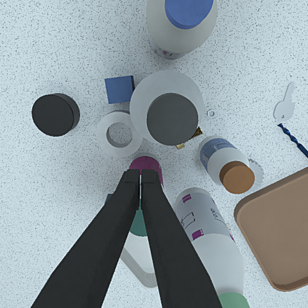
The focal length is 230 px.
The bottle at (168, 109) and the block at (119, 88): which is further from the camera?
the block
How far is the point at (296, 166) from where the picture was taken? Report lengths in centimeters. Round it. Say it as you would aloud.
thirty-one centimetres
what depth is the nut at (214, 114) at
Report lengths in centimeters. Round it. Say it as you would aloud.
twenty-eight centimetres
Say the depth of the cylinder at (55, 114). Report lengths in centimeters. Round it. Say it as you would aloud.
twenty-six centimetres
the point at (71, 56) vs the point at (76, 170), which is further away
the point at (76, 170)
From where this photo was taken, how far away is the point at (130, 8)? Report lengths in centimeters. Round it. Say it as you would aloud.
twenty-five centimetres
